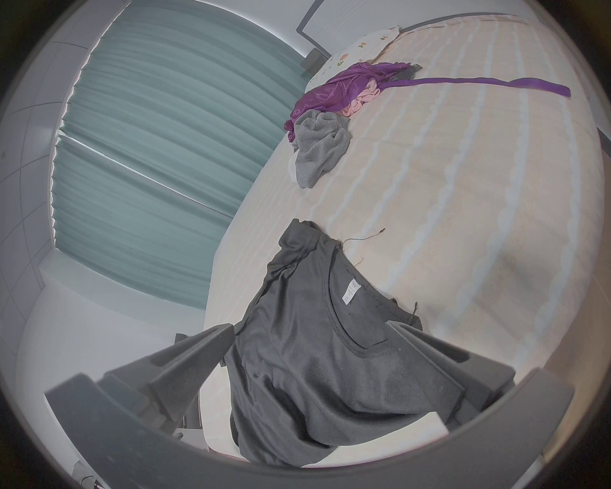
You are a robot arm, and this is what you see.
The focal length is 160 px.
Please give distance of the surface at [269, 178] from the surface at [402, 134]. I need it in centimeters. 72.6 cm
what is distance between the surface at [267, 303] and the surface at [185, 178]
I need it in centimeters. 156.7 cm
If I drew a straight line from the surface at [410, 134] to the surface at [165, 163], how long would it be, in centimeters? 178.1 cm
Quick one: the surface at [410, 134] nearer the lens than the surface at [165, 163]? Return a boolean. True
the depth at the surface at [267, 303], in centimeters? 34.1 cm
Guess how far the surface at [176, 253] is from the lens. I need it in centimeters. 161.7 cm
